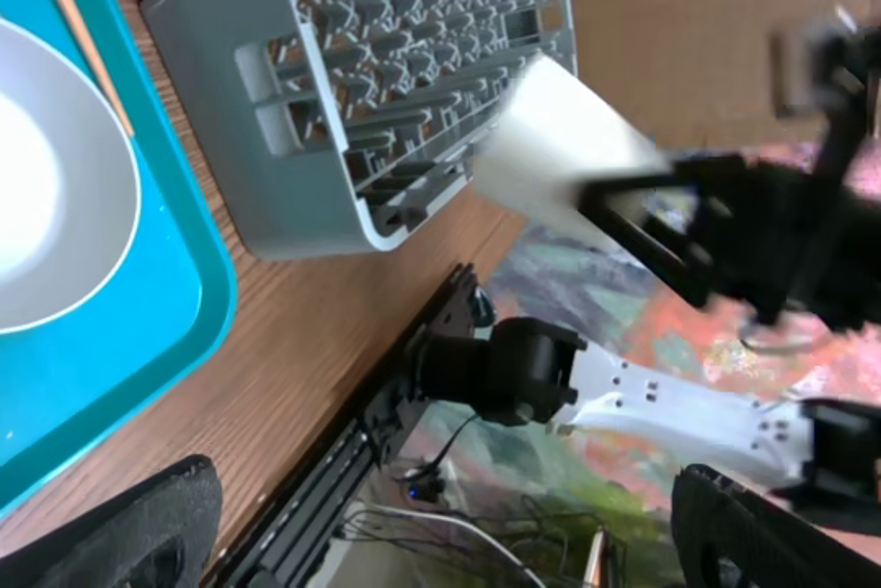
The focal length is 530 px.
> In a 1x2 grid whose cells are indexed by decreasing x, which cell contains the teal tray at (35, 391), column 0 or column 1?
Column 1.
> After a horizontal flip (left swapped with right), which half of the image would the bowl at (31, 170) be in, left or right?
Right.
> Suppose the image were accidentally flipped top-to-bottom. On which side of centre would the bowl at (31, 170) then be, left or right?
Left.
